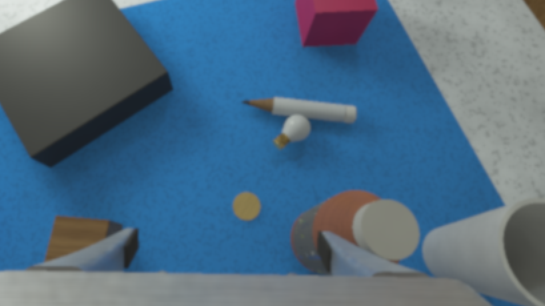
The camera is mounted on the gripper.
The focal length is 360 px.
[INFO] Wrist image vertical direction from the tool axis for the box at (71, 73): up
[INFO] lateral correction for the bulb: right
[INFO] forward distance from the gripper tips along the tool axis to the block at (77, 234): 11.9 cm
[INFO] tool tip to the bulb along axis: 18.3 cm
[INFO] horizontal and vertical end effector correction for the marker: right: 7.2 cm, then up: 3.6 cm
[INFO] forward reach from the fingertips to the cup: 10.4 cm
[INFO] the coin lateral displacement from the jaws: right: 1.6 cm
